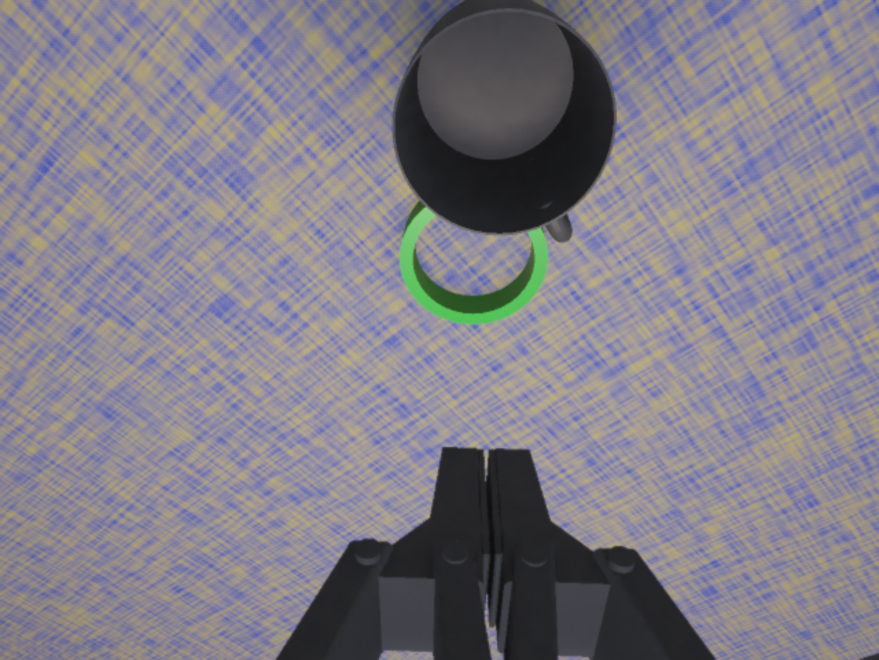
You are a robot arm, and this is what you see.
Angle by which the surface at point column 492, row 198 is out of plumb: 1°
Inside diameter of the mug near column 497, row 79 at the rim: 9.2 cm
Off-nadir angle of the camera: 33°
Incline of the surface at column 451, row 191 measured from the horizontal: 89°
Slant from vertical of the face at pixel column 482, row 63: 90°
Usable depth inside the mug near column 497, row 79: 9.9 cm
